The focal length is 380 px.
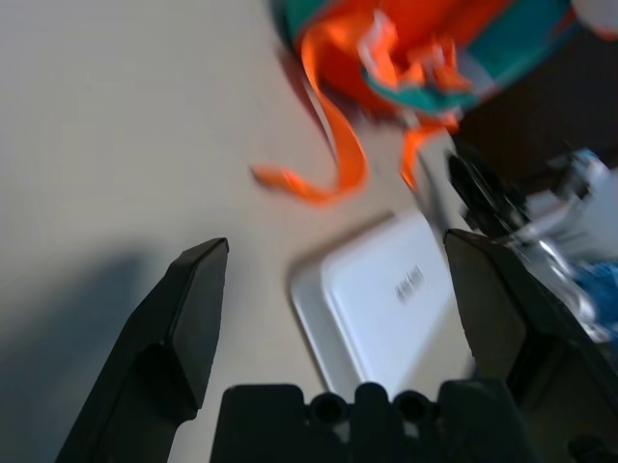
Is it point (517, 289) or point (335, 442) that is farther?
point (517, 289)

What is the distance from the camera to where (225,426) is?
0.062 meters

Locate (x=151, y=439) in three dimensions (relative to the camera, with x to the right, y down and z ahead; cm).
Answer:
(-3.2, 4.1, 7.7)

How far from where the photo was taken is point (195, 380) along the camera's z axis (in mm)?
90

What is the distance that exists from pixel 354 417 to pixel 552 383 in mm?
43

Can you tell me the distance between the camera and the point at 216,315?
11.3 centimetres

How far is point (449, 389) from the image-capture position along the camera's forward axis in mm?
65

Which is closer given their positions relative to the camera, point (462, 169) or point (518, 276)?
point (518, 276)

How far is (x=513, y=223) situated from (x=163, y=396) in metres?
0.428

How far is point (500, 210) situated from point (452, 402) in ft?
1.342

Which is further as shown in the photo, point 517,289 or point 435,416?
point 517,289

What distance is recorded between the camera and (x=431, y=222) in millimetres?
492

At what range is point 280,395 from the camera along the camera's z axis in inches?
2.63

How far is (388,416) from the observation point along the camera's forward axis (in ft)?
0.204

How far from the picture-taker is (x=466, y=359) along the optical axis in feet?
1.426

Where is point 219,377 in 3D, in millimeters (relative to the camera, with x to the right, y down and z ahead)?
(-42, 66, 175)

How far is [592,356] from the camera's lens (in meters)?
0.069

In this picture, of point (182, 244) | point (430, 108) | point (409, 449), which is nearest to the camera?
point (409, 449)

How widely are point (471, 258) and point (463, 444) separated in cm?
6.0

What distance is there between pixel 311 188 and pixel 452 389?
0.727ft

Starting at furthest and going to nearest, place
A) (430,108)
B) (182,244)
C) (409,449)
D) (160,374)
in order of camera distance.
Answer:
(430,108)
(182,244)
(160,374)
(409,449)

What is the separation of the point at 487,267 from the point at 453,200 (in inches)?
22.08

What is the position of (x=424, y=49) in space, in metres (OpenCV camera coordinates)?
(0.091, -0.148, 0.305)
